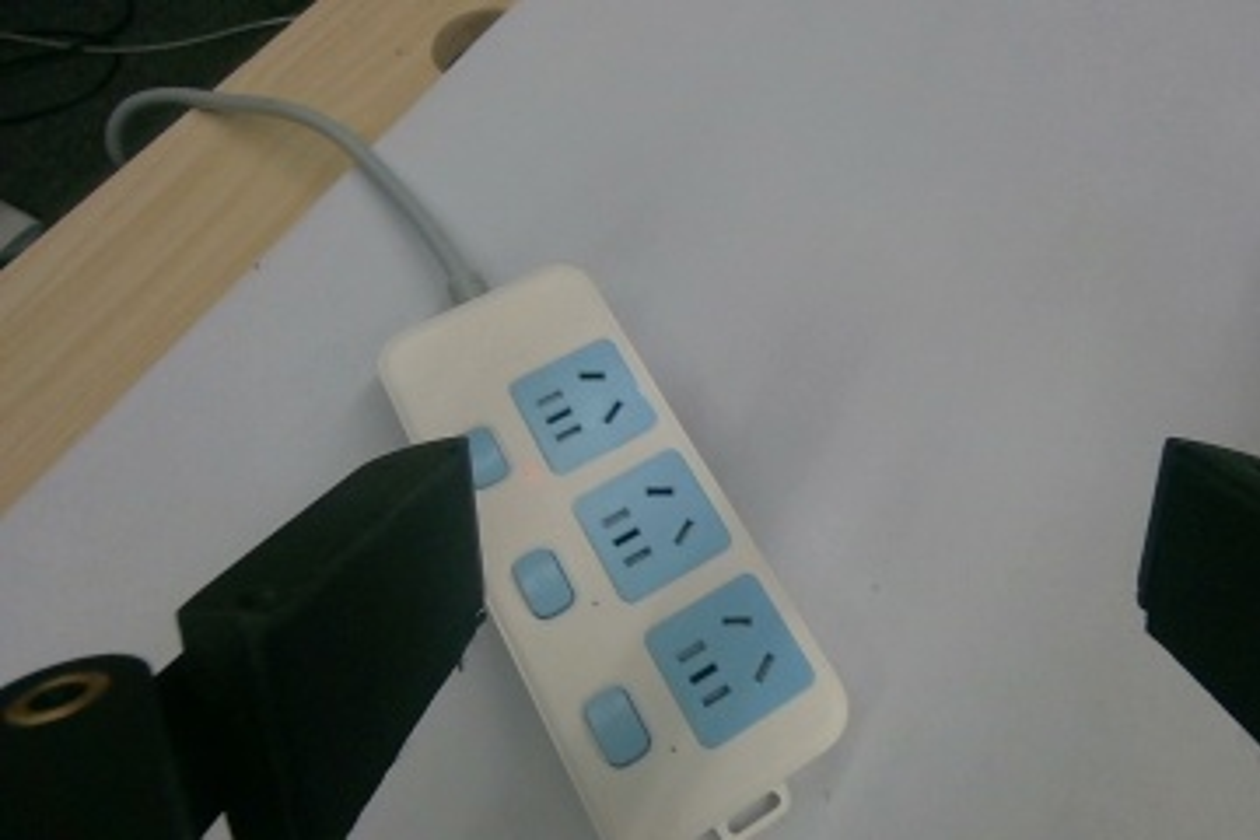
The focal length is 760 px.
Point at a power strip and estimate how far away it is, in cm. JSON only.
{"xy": [684, 684], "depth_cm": 19.5}
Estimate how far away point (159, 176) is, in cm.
30.8
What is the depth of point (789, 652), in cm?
20.0
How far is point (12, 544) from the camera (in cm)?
22.9
